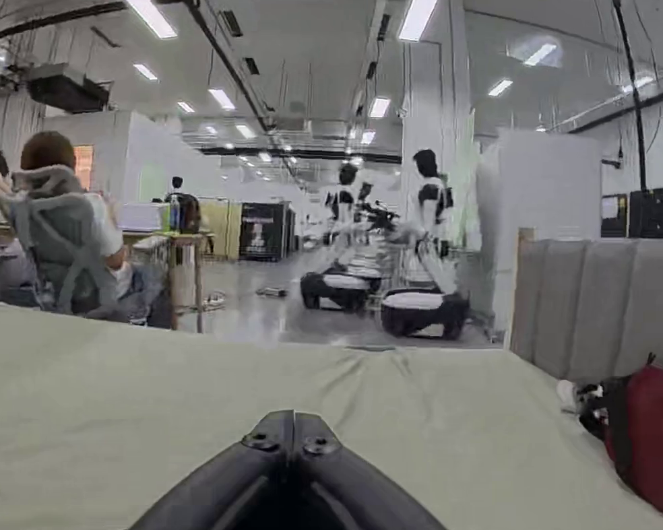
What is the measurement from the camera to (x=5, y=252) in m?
1.34

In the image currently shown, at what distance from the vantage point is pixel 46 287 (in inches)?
49.05

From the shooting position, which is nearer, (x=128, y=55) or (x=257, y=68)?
(x=128, y=55)

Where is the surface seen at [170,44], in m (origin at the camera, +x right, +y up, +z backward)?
(-2.993, 4.190, -6.044)

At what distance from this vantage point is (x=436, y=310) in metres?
2.97

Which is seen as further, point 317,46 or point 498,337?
point 317,46

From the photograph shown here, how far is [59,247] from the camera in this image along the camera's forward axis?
3.932 feet

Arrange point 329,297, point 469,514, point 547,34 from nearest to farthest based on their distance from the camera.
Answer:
point 469,514 < point 329,297 < point 547,34

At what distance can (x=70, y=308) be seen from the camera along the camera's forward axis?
1.28m

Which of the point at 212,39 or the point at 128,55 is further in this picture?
the point at 128,55

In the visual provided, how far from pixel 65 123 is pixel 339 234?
6212 mm

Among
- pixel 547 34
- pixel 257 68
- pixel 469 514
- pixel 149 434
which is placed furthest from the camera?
pixel 257 68

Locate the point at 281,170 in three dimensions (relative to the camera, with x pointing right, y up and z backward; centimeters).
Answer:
(-103.1, 197.3, -775.7)

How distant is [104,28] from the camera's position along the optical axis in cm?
554.5

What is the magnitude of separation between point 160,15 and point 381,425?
5083 millimetres

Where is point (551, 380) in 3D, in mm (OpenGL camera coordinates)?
(549, -290, -835)

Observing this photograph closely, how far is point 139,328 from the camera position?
1069 millimetres

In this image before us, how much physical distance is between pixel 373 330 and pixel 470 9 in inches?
236.41

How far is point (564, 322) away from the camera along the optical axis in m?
0.84

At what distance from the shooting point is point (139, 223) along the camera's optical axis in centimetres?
208.5

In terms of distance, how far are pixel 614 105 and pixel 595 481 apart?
8410 mm

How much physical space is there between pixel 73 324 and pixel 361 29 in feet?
23.09

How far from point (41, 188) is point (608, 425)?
170.2cm
